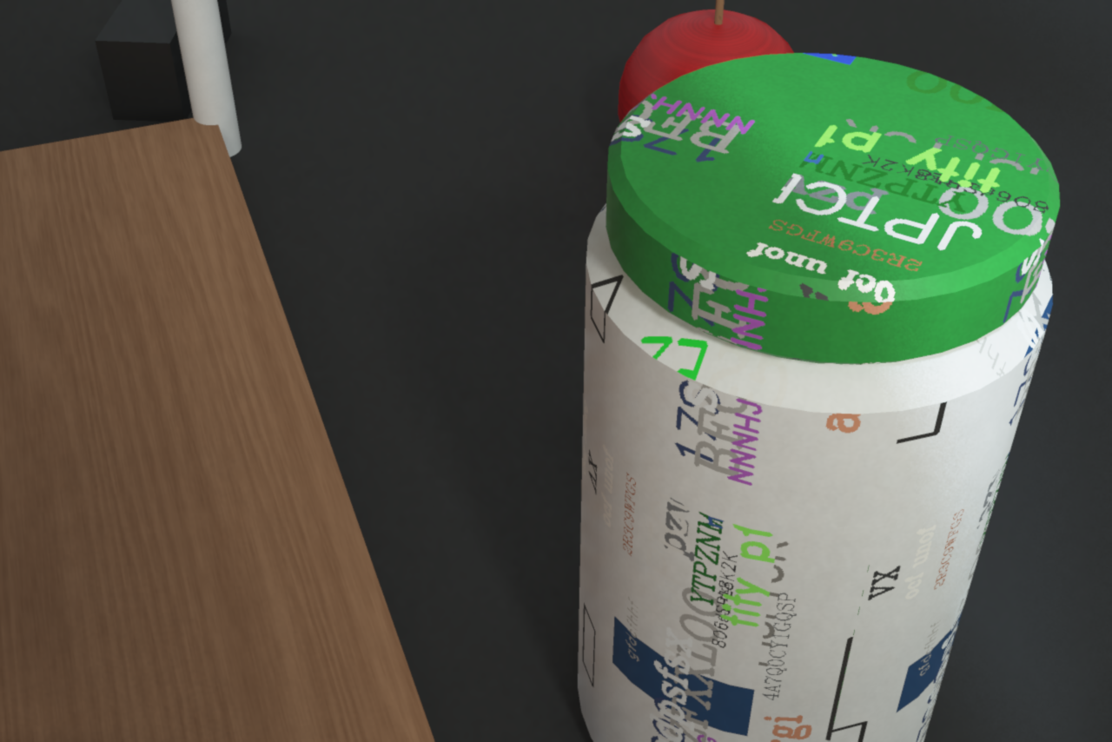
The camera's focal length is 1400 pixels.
Operator: between the block at pixel (x=147, y=61) and the spot at pixel (x=726, y=638) which is further from camera
Robot: the block at pixel (x=147, y=61)
Operator: Please tell me the depth of the spot at pixel (x=824, y=26) as seen from the camera.
Robot: ~550 millimetres
Operator: Give me the range from the camera to the jar at pixel (x=799, y=395).
Robot: ~203 millimetres
